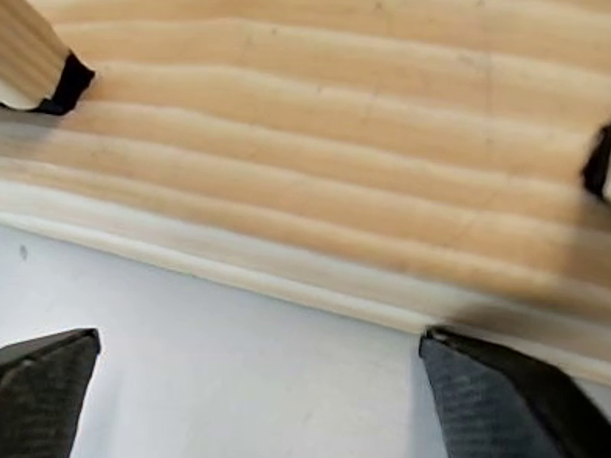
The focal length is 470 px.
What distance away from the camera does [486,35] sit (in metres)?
0.102

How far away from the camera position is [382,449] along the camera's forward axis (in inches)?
3.66

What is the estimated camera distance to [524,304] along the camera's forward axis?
0.083 m

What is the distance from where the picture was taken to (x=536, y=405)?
63mm

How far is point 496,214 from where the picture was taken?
0.284 feet

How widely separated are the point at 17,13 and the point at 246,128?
0.162ft

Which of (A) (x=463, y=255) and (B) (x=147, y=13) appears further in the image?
(B) (x=147, y=13)

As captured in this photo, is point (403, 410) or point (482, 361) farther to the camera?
point (403, 410)

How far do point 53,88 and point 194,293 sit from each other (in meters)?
0.055

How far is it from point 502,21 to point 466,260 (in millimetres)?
49

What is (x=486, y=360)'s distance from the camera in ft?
0.237

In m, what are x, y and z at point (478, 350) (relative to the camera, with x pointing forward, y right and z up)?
(0.081, 0.029, -0.021)

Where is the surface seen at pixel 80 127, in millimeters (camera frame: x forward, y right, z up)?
(109, -52, 24)

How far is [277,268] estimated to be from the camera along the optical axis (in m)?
0.099

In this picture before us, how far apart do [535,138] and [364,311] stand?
44 millimetres

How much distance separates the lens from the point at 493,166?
3.55 inches

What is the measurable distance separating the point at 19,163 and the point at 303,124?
2.66 inches

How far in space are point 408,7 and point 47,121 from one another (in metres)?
0.084

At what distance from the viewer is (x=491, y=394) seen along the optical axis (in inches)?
2.73

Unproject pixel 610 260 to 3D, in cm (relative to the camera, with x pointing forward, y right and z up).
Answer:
(8.1, 4.8, -0.5)

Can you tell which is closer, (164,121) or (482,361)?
(482,361)
